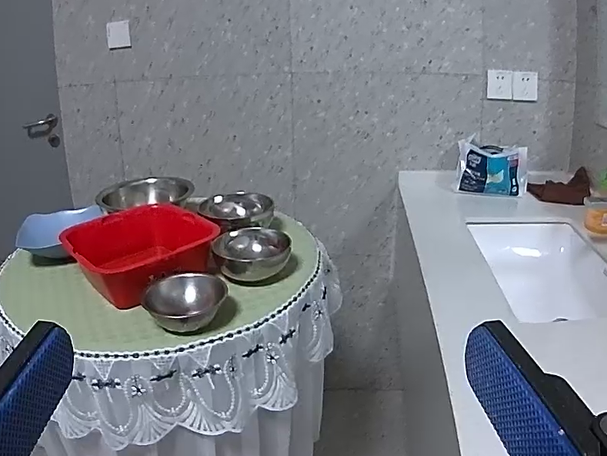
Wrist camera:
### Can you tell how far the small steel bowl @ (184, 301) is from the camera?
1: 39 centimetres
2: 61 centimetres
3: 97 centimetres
2

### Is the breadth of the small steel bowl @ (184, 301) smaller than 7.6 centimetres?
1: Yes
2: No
2

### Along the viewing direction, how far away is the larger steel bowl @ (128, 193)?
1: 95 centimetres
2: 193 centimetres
1

